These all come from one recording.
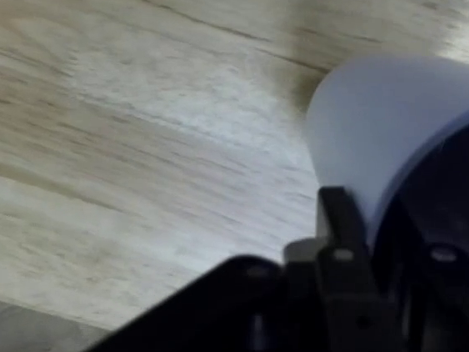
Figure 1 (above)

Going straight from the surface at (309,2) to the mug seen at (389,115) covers twelve centimetres.
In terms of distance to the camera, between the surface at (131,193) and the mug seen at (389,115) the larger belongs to the surface at (131,193).
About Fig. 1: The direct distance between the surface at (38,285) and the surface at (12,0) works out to fifteen centimetres.
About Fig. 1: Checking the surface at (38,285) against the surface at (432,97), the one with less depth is the surface at (432,97).
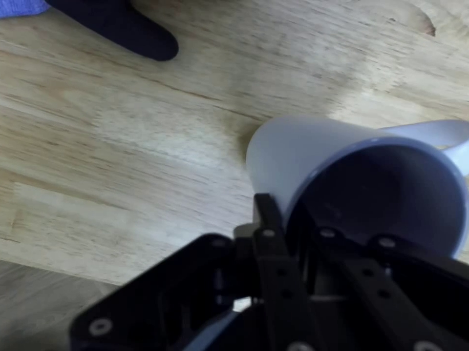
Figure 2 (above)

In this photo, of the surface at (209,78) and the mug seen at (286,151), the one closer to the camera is the mug seen at (286,151).
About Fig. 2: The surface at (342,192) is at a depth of twenty-four centimetres.
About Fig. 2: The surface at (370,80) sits twenty-nine centimetres from the camera.
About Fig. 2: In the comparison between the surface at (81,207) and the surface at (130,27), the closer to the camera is the surface at (130,27).
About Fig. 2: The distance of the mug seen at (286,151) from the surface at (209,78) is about eleven centimetres.
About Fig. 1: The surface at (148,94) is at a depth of thirty centimetres.
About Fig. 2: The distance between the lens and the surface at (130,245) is thirty centimetres.
